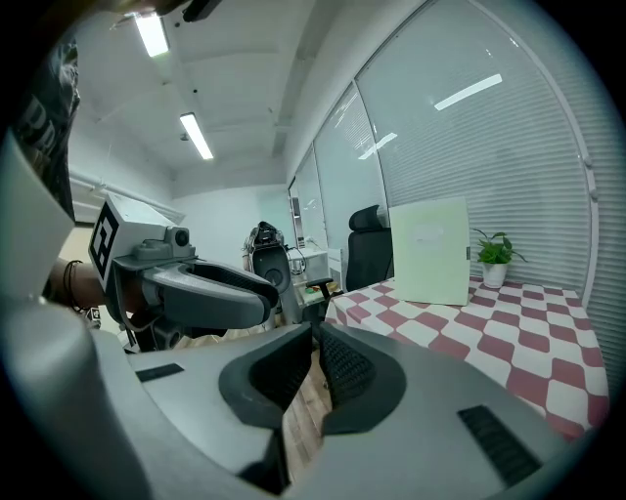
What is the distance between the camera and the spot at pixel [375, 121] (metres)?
0.87

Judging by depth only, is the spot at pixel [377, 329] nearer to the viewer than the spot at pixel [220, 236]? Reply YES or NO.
YES

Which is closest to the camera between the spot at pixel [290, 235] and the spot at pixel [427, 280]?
spot at pixel [427, 280]

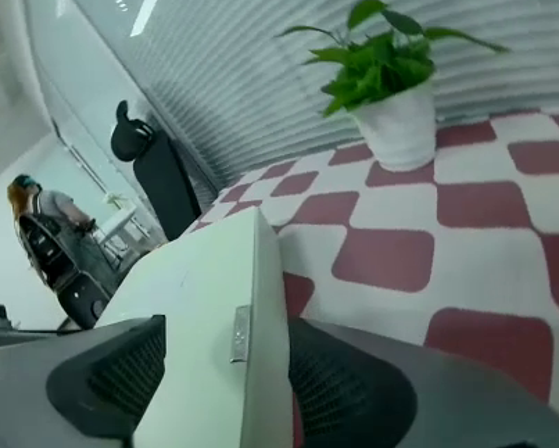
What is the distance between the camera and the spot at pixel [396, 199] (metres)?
0.23

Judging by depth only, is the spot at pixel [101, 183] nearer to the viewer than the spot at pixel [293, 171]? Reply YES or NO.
NO

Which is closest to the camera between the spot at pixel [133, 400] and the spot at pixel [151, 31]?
spot at pixel [133, 400]

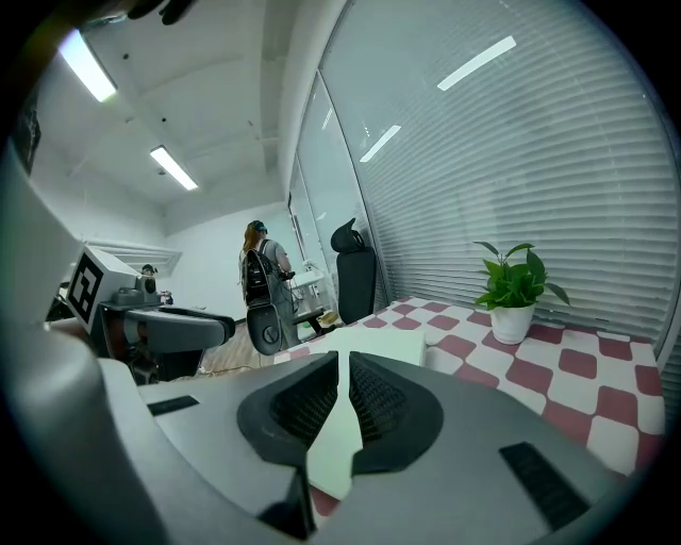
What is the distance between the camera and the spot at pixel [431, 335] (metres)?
0.38

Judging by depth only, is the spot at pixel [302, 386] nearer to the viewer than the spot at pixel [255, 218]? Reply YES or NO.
YES

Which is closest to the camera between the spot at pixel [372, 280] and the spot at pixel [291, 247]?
spot at pixel [372, 280]

